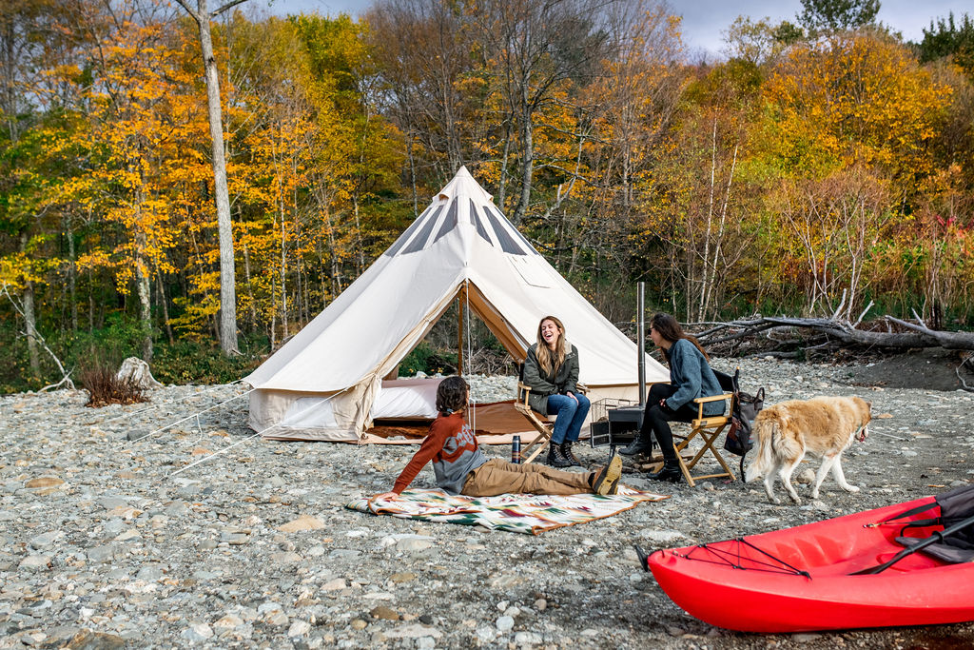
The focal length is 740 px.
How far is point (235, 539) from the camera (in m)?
3.90
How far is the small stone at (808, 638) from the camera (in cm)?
264.5
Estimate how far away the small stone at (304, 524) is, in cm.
410.9
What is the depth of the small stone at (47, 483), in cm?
510.5
